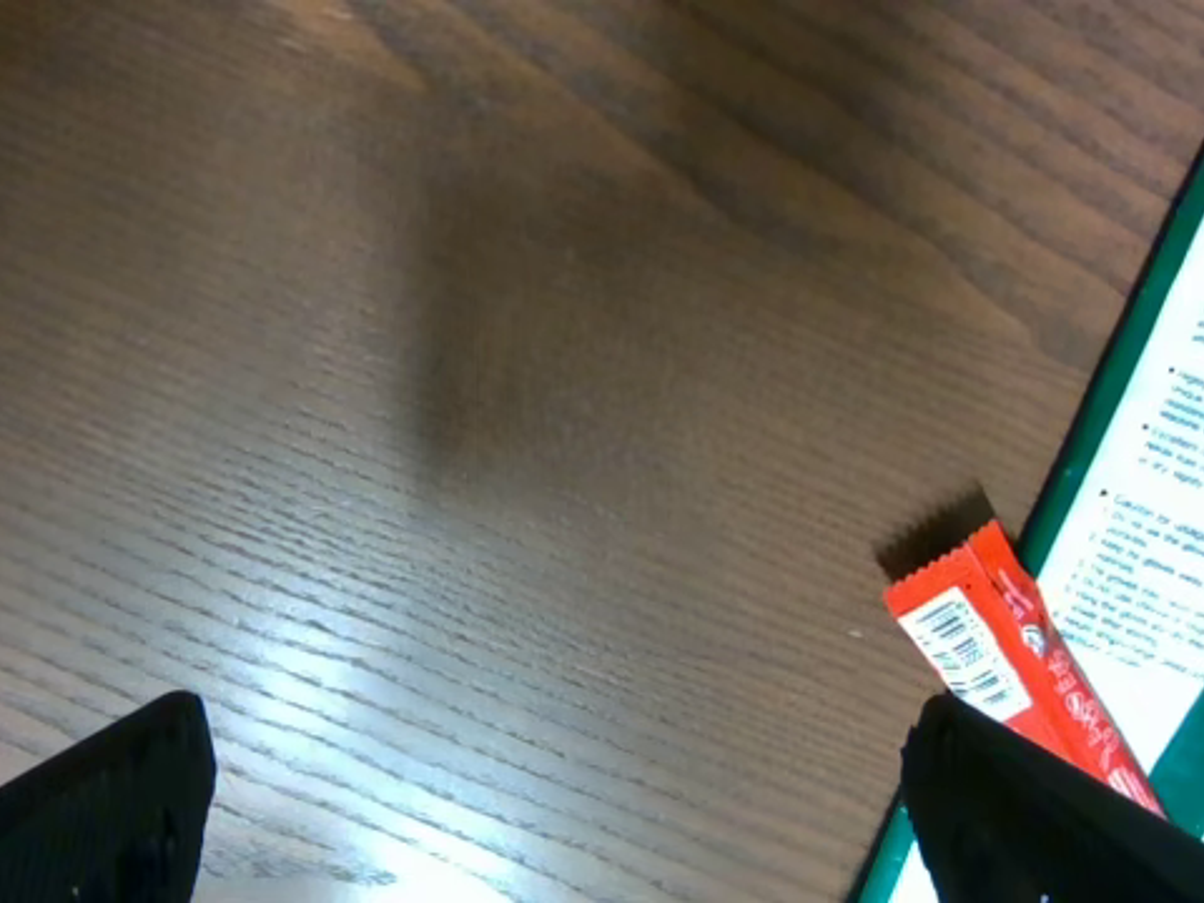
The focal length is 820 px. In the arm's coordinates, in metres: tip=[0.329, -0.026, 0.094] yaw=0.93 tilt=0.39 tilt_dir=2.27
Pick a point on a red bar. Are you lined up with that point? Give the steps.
Red bar: at (1012, 665)
Where the gripper would land: (511, 559)
Error right in the picture: about 0.116 m
Error up in the picture: about -0.022 m
Picture right, in the arm's axes = (cos(yaw), sin(yaw)) = (cos(0.93), sin(0.93)) = (0.598, 0.802)
Picture up, in the arm's axes = (-sin(yaw), cos(yaw)) = (-0.802, 0.598)
Move = error right * picture right + error up * picture up = 0.116 * (0.598, 0.802) + (-0.022) * (-0.802, 0.598) = (0.087, 0.080) m
Target = tip + move = (0.329, -0.026) + (0.087, 0.080) = (0.416, 0.054) m
Distance to move = sqrt(0.087^2 + 0.080^2) = 0.118 m
Lined up (within 0.02 m)? 0.118 >= 0.02, so no
